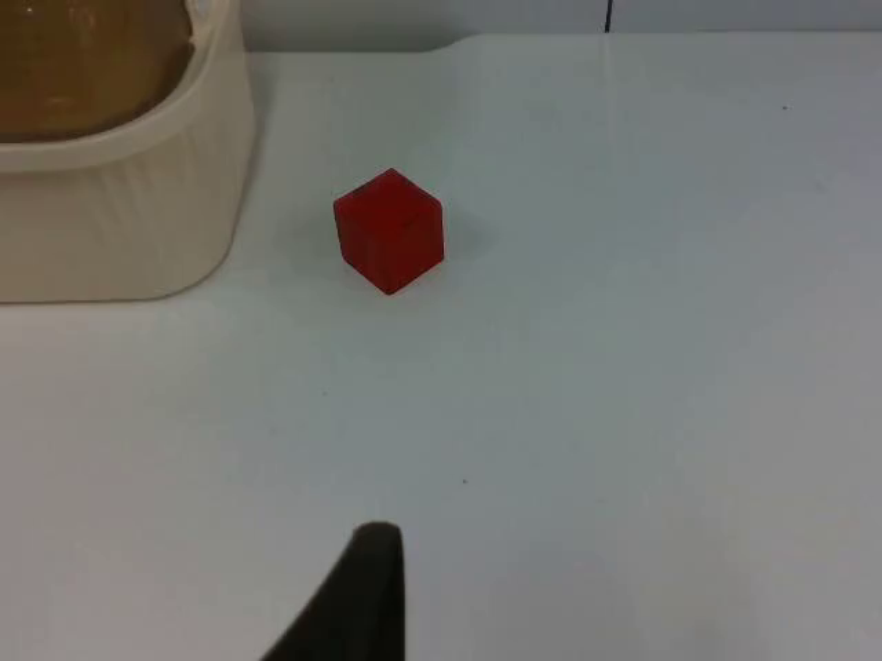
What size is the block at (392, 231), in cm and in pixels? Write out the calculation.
Real size ≈ 6.8 cm
Opposite edges: (363, 184), (420, 275)
Apparent size = √((420 − 363)² + (275 − 184)²) = 107 px
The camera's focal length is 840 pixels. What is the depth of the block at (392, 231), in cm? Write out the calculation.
Depth = focal length × real size / apparent size = 840 × 6.8 / 107 = 53.4 cm
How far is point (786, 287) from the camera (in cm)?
52.9
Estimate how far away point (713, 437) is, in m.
0.46
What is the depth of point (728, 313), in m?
0.52
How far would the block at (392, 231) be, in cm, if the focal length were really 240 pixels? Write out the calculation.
Depth = focal length × real size / apparent size = 240 × 6.8 / 107 = 15.3 cm
